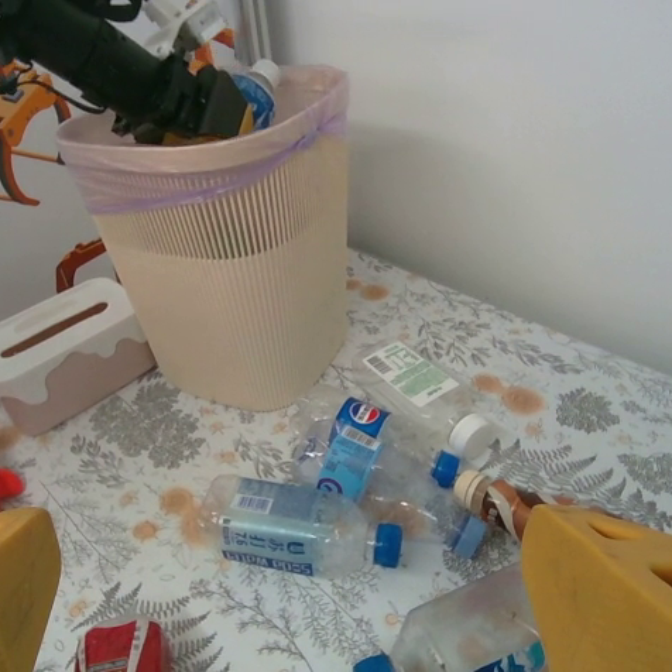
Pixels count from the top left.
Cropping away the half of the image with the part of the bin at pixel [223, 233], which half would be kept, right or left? right
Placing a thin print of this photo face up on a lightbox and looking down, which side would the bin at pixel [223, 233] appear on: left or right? left
